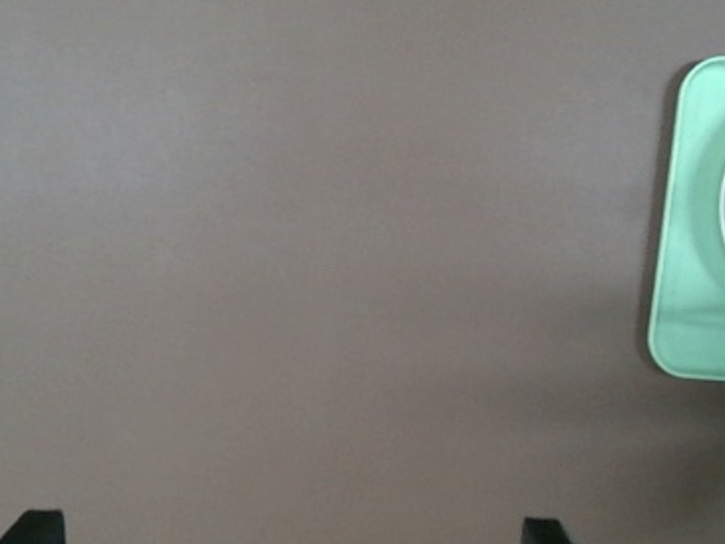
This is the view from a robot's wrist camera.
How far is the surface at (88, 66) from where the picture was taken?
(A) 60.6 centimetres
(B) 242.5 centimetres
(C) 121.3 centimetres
A
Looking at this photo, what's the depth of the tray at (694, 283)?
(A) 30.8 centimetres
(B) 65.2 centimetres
B
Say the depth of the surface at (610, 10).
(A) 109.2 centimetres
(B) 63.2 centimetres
B
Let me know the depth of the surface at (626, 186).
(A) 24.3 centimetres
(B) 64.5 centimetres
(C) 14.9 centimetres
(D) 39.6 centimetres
B
